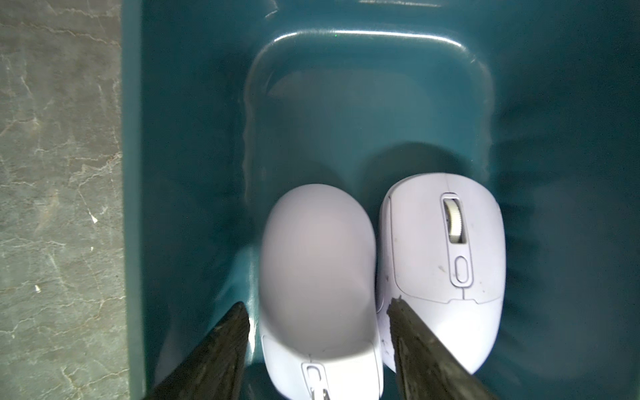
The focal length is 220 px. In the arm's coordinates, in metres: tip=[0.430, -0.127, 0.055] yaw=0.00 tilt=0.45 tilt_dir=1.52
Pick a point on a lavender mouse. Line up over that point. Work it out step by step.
Lavender mouse: pixel (317, 263)
Spot straight below the gripper: (319, 317)
Gap right in the picture ≈ 0.000 m
Gap up in the picture ≈ 0.022 m
Picture right, in the arm's axes = (cos(yaw), sin(yaw)) = (cos(0.00), sin(0.00)) = (1.000, 0.000)
Picture up, in the arm's axes = (-sin(yaw), cos(yaw)) = (0.000, 1.000)
Move = gap right · picture right + gap up · picture up = 0.000 · (1.000, 0.000) + 0.022 · (0.000, 1.000) = (0.000, 0.022) m
Goal = tip + move = (0.430, -0.127) + (0.000, 0.022) = (0.430, -0.105) m
Distance to move = √(0.000² + 0.022²) = 0.022 m
Lined up before the move (within 0.02 m)? 0.022 ≥ 0.02, so no
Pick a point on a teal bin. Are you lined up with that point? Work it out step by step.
Teal bin: pixel (194, 139)
Spot straight below the gripper: (319, 317)
Gap right in the picture ≈ -0.049 m
Gap up in the picture ≈ 0.070 m
Picture right, in the arm's axes = (cos(yaw), sin(yaw)) = (cos(0.00), sin(0.00)) = (1.000, 0.000)
Picture up, in the arm's axes = (-sin(yaw), cos(yaw)) = (0.000, 1.000)
Move = gap right · picture right + gap up · picture up = -0.049 · (1.000, 0.000) + 0.070 · (0.000, 1.000) = (-0.049, 0.070) m
Goal = tip + move = (0.430, -0.127) + (-0.049, 0.070) = (0.381, -0.057) m
Distance to move = √((-0.049)² + 0.070²) = 0.085 m
Lined up (within 0.02 m)? 0.085 ≥ 0.02, so no
